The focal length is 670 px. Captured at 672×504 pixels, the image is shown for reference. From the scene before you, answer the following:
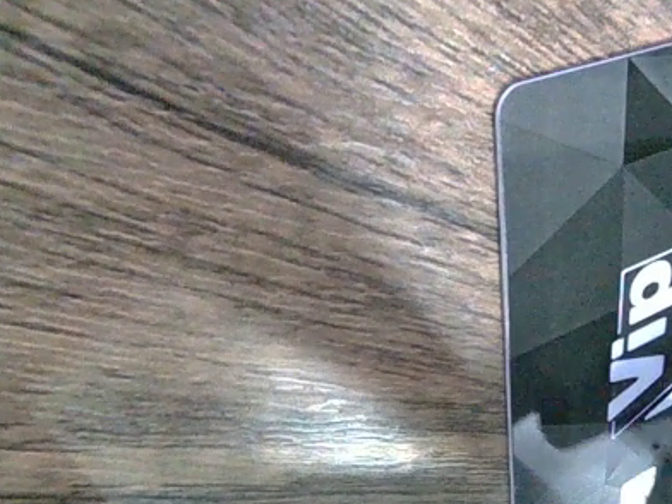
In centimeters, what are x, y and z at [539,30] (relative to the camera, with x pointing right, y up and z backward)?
(2.1, 2.3, -7.0)

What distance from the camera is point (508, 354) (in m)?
0.08

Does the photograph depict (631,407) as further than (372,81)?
Yes

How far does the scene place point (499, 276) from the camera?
0.259ft

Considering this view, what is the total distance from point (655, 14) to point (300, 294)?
52mm

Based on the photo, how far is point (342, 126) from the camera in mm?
64

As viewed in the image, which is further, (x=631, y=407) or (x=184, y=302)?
(x=631, y=407)

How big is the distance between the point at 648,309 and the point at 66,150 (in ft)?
0.26

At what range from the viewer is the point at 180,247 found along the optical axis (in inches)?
2.40

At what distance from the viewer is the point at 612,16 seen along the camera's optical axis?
74mm

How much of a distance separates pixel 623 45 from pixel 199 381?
2.33 inches

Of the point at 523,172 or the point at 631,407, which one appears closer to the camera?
the point at 523,172

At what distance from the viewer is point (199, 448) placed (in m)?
0.07

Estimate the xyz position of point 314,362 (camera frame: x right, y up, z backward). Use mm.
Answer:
(-2, -12, -71)

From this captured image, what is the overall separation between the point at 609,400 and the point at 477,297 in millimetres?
35

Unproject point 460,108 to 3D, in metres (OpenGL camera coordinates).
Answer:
(0.013, 0.014, -0.069)

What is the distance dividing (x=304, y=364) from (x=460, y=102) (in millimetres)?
31

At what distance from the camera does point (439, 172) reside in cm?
7.0

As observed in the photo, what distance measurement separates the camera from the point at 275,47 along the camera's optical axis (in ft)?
0.19

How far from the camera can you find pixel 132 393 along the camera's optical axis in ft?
0.21
